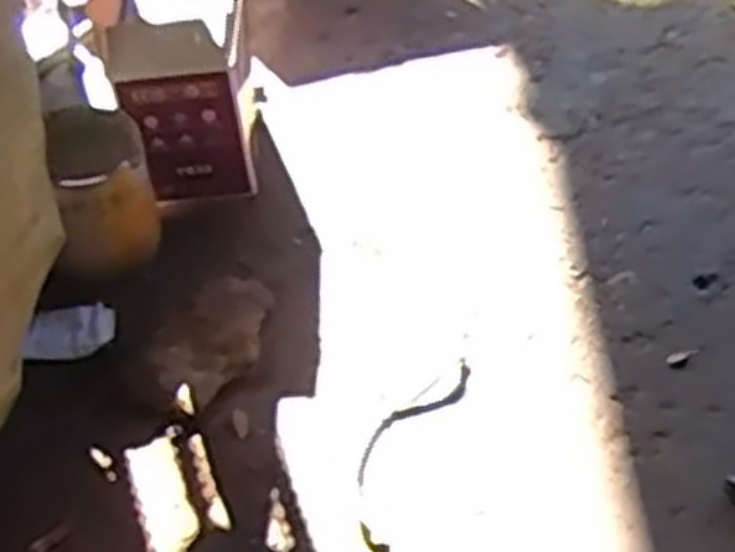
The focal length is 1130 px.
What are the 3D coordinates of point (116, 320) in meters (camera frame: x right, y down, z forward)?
(-0.265, 0.048, 1.199)

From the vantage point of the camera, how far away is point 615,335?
112.3 centimetres

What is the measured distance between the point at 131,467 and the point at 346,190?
0.438 m

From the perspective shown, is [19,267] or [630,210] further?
[630,210]

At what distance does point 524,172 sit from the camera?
4.296 ft

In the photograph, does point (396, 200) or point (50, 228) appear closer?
point (50, 228)

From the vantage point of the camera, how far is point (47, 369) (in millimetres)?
1131

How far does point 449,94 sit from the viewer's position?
4.740 ft

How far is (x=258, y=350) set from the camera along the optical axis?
1139mm

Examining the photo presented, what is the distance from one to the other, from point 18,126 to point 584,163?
682 millimetres

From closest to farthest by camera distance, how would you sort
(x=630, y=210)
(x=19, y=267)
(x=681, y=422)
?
(x=19, y=267), (x=681, y=422), (x=630, y=210)

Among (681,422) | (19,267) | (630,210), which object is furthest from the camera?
(630,210)

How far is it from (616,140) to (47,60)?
2.418 feet

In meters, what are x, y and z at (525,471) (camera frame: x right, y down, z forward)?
(0.143, 0.176, 1.008)

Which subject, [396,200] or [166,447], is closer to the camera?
[166,447]

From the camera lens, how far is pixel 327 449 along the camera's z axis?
3.456 feet

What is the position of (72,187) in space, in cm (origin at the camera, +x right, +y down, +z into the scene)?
(-30.0, -9.0, 116.0)

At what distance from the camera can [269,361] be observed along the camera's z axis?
3.714ft

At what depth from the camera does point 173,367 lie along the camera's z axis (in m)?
1.118

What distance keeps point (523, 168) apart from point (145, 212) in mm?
434

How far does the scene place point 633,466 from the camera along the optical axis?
39.71 inches

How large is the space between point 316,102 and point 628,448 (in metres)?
0.667

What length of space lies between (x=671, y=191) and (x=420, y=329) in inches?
13.94
